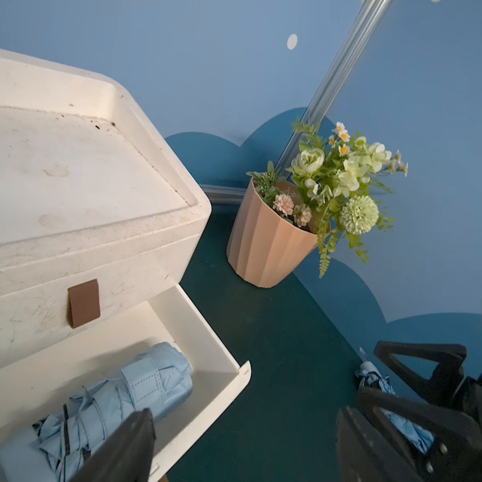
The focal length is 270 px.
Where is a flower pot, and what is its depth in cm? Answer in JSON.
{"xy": [267, 248], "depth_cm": 52.5}
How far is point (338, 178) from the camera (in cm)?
43.2
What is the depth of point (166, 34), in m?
0.406
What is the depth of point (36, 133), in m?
0.235
